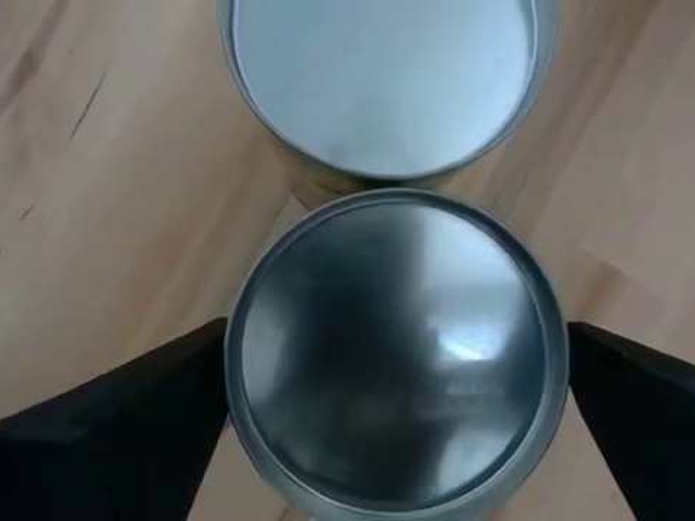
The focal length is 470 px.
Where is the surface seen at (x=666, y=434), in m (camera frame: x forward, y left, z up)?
(0.074, -0.053, -0.029)

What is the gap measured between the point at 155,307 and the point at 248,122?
7.9 cm

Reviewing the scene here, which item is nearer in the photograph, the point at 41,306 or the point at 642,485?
the point at 642,485

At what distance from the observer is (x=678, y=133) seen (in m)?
0.19

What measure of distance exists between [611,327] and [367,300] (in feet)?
0.48

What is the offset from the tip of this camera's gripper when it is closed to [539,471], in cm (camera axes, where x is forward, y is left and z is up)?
(7.5, -6.2, -6.5)

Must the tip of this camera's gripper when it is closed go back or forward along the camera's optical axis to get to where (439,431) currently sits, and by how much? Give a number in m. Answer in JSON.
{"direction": "back", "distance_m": 0.024}

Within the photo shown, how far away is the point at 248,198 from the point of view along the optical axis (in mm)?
183

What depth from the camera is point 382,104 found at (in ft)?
0.28

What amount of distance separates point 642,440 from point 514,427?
0.072ft

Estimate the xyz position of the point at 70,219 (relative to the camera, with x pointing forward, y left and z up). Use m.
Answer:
(0.181, 0.104, 0.016)

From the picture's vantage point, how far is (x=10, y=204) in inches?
7.09

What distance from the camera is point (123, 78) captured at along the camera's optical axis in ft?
0.60

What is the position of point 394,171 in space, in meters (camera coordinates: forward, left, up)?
(0.086, -0.009, 0.016)

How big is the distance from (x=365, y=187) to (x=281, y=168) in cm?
9.2

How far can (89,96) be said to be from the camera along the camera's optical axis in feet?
0.60

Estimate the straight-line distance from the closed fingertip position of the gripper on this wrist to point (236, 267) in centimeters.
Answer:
9.5

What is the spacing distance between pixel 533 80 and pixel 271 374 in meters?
0.07

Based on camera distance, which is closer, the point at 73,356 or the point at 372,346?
the point at 372,346

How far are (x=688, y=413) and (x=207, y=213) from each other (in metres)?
0.16

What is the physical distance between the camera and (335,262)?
0.293 feet

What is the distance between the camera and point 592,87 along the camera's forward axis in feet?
0.62

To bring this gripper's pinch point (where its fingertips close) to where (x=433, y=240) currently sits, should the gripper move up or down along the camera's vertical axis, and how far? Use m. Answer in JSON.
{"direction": "up", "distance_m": 0.024}

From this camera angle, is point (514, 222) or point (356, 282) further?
point (514, 222)

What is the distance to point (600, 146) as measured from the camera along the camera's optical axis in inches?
7.43
